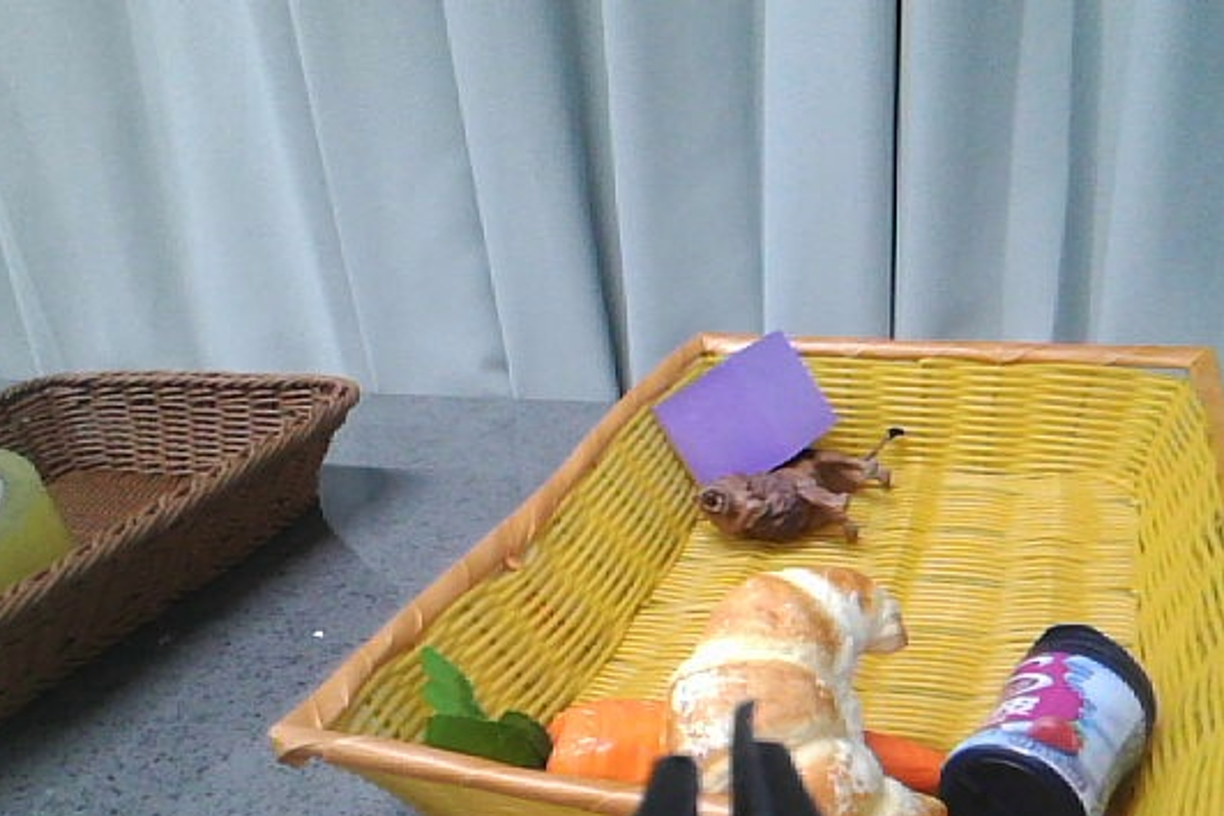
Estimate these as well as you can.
[request] Measure the width of the purple block at (759, 409) from the image. (Unit: centimeters) No need to be exact.
[reply] about 8 cm
[request] distance from the yellow basket at (1075, 482) to the brown toy animal at (780, 505) (centimeters)? No need to be exact.
[reply] about 16 cm
[request] Let me know the depth of the brown toy animal at (780, 505). (Unit: centimeters) No need to be exact.
[reply] about 54 cm
